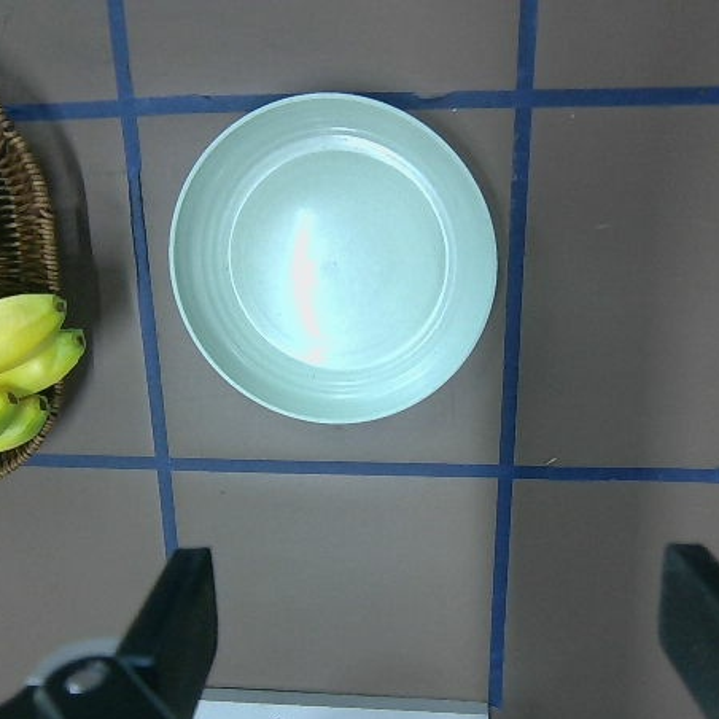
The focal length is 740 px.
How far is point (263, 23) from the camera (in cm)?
43.3
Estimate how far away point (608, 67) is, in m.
0.42
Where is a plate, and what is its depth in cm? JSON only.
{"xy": [333, 261], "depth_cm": 46.5}
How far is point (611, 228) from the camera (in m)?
0.45
